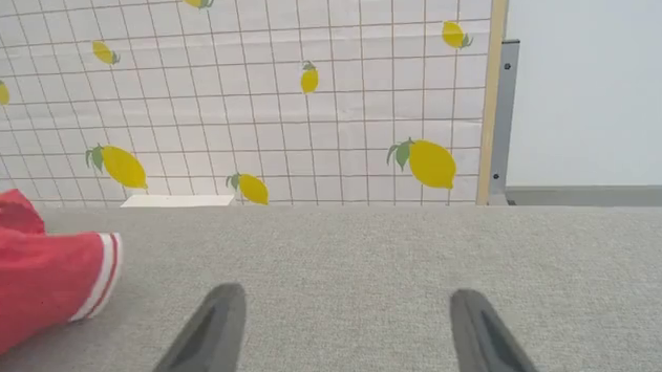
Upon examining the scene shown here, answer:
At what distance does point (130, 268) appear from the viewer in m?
0.348

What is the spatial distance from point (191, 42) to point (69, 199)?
43.6cm

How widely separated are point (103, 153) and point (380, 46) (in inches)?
21.85

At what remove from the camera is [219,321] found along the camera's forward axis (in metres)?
0.093

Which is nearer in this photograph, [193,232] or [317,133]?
[193,232]

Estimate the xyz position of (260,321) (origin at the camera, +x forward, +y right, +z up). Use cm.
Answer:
(28.3, -3.9, -7.7)

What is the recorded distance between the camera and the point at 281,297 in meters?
0.305

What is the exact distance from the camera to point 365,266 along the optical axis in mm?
333

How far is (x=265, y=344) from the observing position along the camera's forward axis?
26.4 cm

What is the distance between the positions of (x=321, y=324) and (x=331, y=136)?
0.656m

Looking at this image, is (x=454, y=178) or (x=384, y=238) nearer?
(x=384, y=238)

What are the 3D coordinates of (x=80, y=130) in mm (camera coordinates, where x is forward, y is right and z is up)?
(986, -468, 102)

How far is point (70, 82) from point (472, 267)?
2.838ft

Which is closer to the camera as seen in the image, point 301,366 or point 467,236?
point 301,366

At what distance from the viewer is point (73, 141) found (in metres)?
0.997

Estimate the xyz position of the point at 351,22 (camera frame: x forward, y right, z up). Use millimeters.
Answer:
(837, 34, 248)

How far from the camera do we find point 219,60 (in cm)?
89.1

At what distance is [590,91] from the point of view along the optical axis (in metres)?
0.992

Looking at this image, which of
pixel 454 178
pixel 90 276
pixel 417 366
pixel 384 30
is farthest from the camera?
pixel 454 178

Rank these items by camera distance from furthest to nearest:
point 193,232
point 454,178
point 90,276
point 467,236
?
point 454,178
point 193,232
point 467,236
point 90,276

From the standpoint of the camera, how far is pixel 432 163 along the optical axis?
90.6 cm

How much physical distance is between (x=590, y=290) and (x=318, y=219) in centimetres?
19.9

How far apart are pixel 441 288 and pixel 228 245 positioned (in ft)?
0.513
